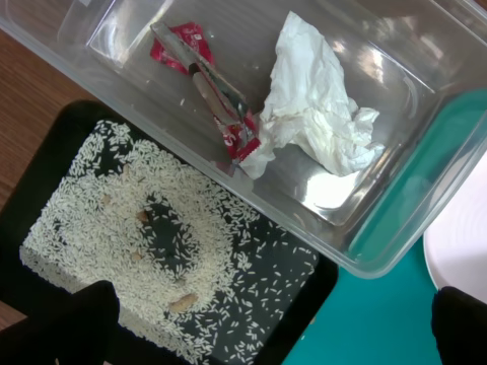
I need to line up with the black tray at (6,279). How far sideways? 246 mm to the left.
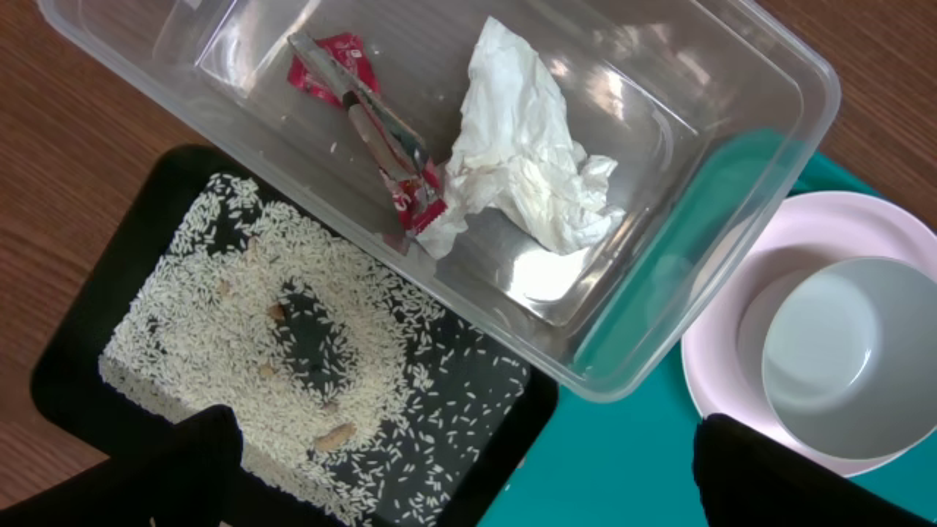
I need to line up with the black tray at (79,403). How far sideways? 246 mm to the left.
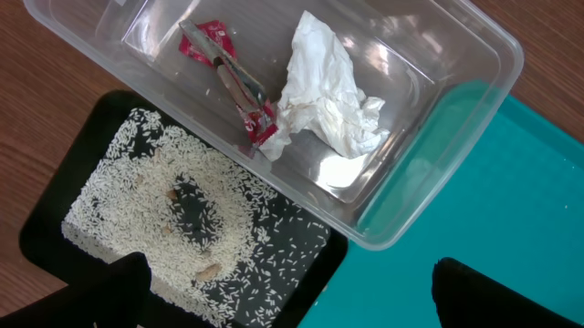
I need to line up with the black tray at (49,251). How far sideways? 246 mm to the left.
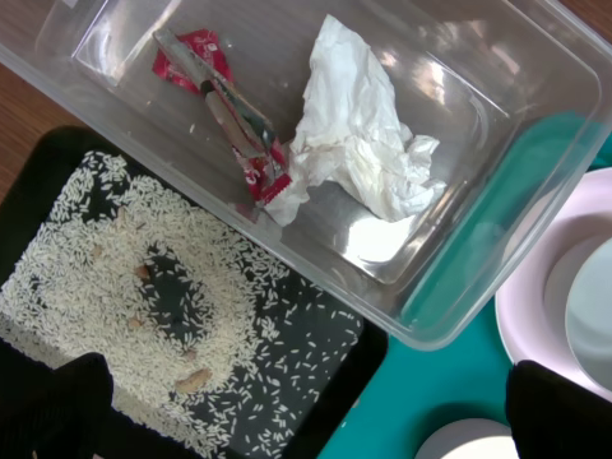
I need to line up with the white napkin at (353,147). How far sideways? 27 mm to the right.
